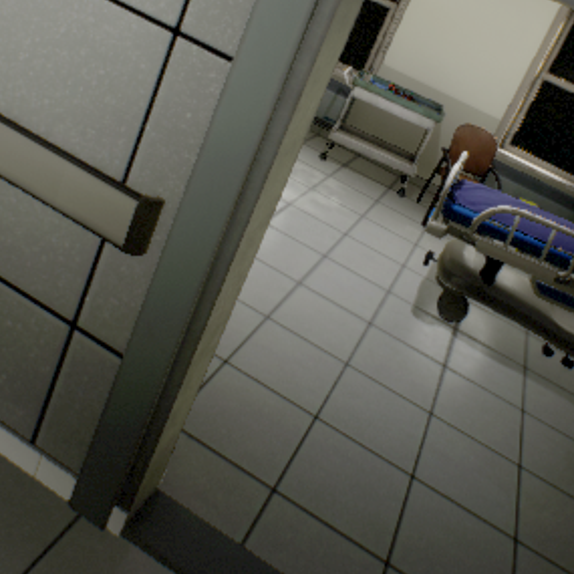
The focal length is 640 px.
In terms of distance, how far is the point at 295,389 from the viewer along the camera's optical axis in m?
3.29

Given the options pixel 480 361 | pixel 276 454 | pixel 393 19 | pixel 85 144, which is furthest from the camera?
pixel 393 19

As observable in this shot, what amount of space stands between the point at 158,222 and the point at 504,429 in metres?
2.53

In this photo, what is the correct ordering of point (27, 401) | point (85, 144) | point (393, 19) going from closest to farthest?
point (85, 144) → point (27, 401) → point (393, 19)

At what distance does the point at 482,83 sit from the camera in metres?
5.98

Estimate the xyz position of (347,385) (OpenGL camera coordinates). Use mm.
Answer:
(324, -467, -3467)

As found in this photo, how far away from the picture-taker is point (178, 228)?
1.84 metres

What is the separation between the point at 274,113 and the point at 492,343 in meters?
3.23

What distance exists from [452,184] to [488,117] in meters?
2.14

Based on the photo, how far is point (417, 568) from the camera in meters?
2.72

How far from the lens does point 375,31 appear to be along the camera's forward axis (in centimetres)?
628

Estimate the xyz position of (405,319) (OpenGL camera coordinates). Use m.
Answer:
(0.78, -0.17, -4.24)

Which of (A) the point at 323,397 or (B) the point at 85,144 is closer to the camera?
(B) the point at 85,144

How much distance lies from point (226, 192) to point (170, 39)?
1.45 feet

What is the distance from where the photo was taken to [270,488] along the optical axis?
2.77 meters

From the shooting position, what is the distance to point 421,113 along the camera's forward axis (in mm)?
5685

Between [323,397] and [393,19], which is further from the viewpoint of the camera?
[393,19]

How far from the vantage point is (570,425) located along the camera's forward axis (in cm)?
394

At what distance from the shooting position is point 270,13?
1505 millimetres

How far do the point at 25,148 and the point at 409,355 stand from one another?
262 centimetres

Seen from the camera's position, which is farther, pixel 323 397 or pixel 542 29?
pixel 542 29

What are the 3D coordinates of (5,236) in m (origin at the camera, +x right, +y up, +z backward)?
(-0.89, 0.18, -2.14)

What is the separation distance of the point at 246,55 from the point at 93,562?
5.42 ft
